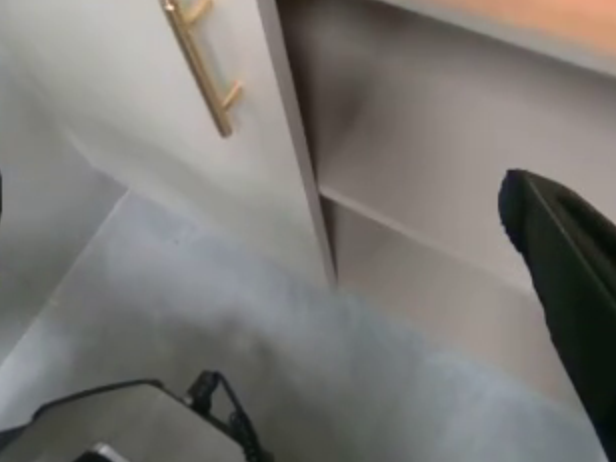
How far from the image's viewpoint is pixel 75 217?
987 millimetres

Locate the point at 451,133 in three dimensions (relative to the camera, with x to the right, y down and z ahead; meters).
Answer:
(0.127, -0.091, 0.608)

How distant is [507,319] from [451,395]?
180 millimetres

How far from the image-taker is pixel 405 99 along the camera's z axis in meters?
0.629

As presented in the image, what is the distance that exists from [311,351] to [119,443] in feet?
1.061

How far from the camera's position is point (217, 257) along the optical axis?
3.425 feet

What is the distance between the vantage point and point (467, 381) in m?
0.932

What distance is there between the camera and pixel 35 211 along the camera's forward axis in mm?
902

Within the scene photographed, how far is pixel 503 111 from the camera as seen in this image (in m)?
0.610

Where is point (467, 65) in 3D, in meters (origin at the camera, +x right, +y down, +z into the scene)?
(0.147, -0.159, 0.630)

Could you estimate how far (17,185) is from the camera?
83.1cm

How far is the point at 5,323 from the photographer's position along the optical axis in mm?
995

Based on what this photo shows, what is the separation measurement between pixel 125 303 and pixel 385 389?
0.434 meters

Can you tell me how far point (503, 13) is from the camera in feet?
0.800

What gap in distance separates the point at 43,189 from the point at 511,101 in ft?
2.055

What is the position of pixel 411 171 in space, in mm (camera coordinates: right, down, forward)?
(90, -56, 601)

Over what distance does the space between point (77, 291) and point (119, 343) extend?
0.123 metres
